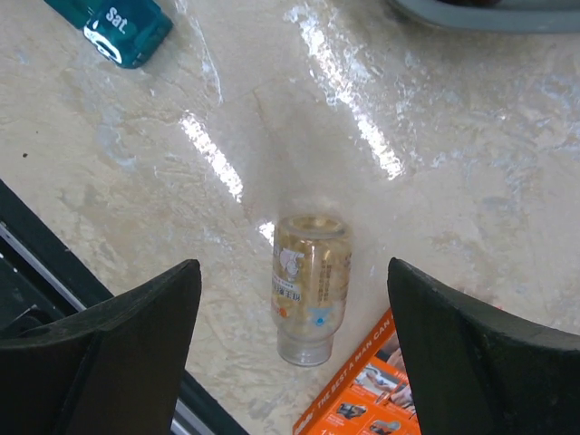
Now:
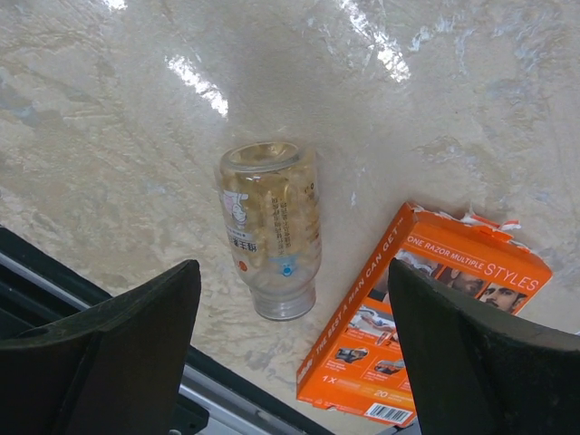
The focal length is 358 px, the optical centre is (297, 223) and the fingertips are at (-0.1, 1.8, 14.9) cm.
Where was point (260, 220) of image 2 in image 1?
[307, 276]
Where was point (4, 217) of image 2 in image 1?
[74, 242]
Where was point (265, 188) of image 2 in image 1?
[315, 251]
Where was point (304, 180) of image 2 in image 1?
[344, 250]
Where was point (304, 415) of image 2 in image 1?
out of view
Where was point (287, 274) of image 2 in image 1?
[319, 323]
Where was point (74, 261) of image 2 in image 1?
[121, 290]
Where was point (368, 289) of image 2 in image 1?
[375, 349]
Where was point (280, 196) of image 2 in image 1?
[327, 259]
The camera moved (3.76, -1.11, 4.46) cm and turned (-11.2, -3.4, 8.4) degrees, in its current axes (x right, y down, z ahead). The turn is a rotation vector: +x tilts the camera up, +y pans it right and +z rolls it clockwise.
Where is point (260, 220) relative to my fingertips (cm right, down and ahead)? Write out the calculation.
In image 1: (307, 276)
Lens distortion: small
With the camera's turn undone = (307, 276) rotated by (11.2, 3.4, -8.4) degrees = (331, 202)
Parallax in x = 331 - 260 = 71 px
Pixels from centre = 331 - 297 = 34 px
Depth = (focal length * move right - pixels from centre * move ahead) / parallax = (358 * 3.76 - 34 * 4.46) / 71 = (1346.08 - 151.64) / 71 = 1194.44 / 71 = 16.8 cm
Right of the camera = (x - centre x) * depth / focal length = (260 - 297) * 16.8 / 358 = -1.7 cm
Down from the camera = (y - centre y) * depth / focal length = (220 - 223) * 16.8 / 358 = -0.1 cm
Offset = (right, down, depth) - fingertips = (-1.7, -0.1, 16.8) - (-0.1, 1.8, 14.9) = (-1.6, -1.9, 1.9) cm
Between the fingers? no
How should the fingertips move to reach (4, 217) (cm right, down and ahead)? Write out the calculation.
In image 1: (74, 242)
Lens distortion: small
With the camera's turn undone = (74, 242) rotated by (11.2, 3.4, -8.4) degrees = (102, 202)
Parallax in x = 102 - 4 = 98 px
Pixels from centre = 102 - 297 = -195 px
Depth = (focal length * move right - pixels from centre * move ahead) / parallax = (358 * 3.76 - (-195) * 4.46) / 98 = (1346.08 - (-869.7)) / 98 = 2215.78 / 98 = 22.6 cm
Right of the camera ≈ -18.7 cm
Down from the camera ≈ -0.4 cm
Offset = (right, down, depth) - fingertips = (-18.7, -0.4, 22.6) - (-0.1, 1.8, 14.9) = (-18.6, -2.2, 7.7) cm
Between the fingers? no
